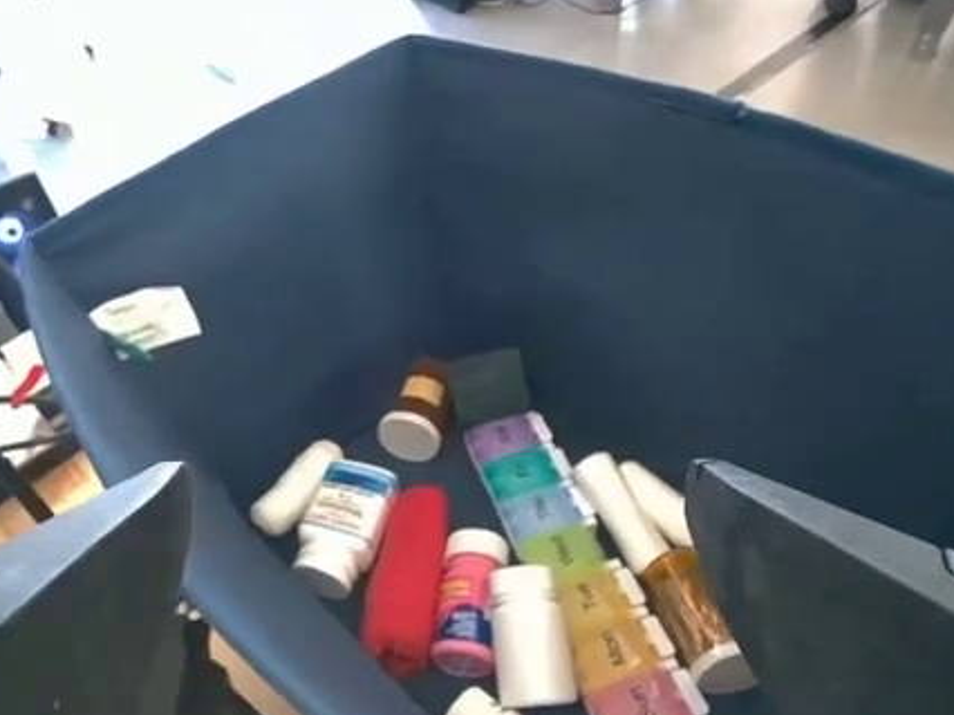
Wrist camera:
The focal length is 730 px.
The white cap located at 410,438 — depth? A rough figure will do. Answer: about 513 millimeters
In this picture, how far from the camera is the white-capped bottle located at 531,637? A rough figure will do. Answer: about 379 millimeters
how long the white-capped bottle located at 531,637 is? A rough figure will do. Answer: about 70 millimeters
